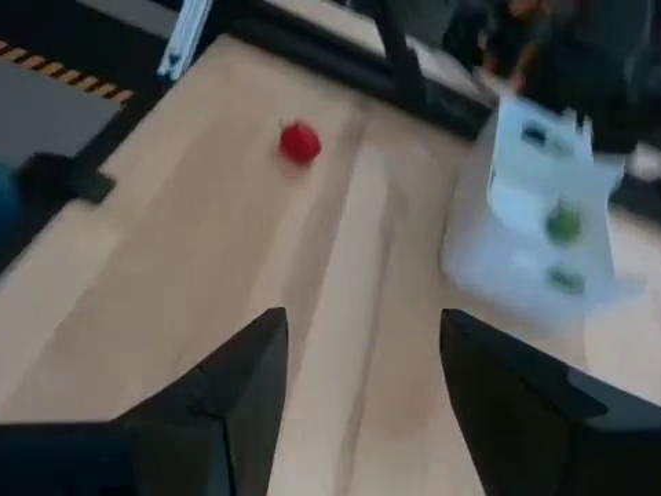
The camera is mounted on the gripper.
Estimate depth: pixel x=486, y=137.
41.9 centimetres
For the log: distance between pixel x=547, y=416 and pixel x=10, y=383?
25.4 centimetres
Is the camera closer to pixel x=547, y=416 than to pixel x=331, y=324? (yes/no)
Yes
depth from camera for pixel x=54, y=349
23.7 centimetres
Pixel x=434, y=409 — depth?
30.1 centimetres
Pixel x=368, y=331 and pixel x=10, y=383: which one is nearer to the camera?
Pixel x=10, y=383
Could you tell me how far apart pixel x=368, y=331 and pixel x=331, y=324 really are?
2.8 centimetres
